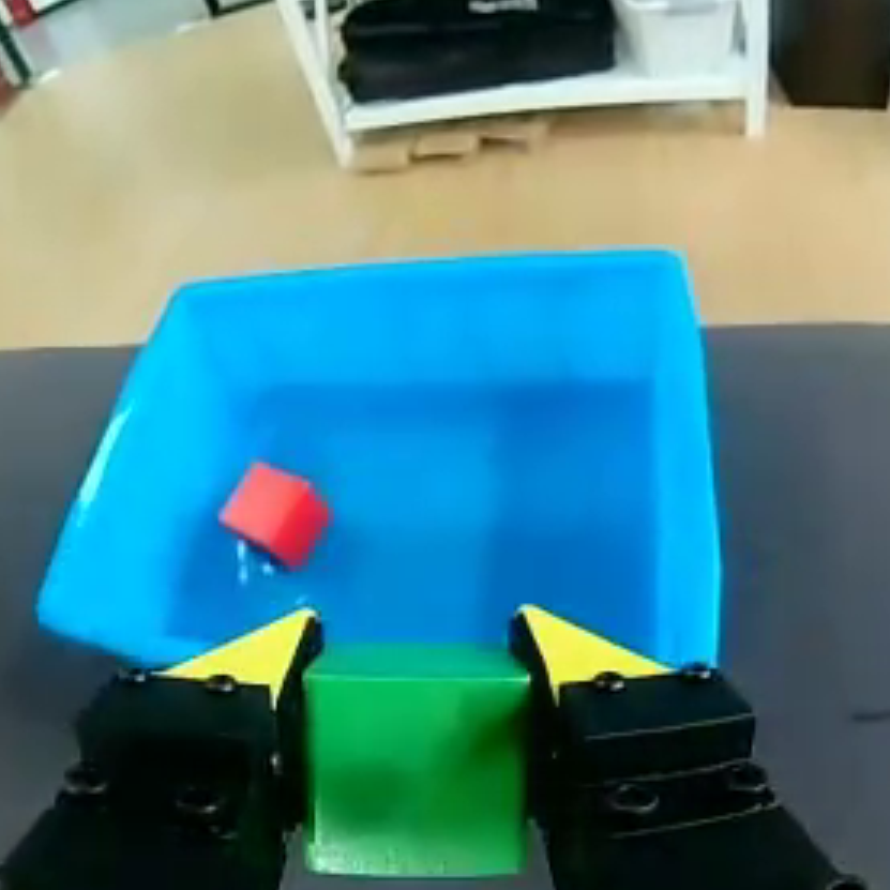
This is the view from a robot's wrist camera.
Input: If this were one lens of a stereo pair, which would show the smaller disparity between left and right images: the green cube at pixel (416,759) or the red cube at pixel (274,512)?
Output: The red cube
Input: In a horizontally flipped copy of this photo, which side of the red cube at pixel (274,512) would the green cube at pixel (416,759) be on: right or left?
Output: Left
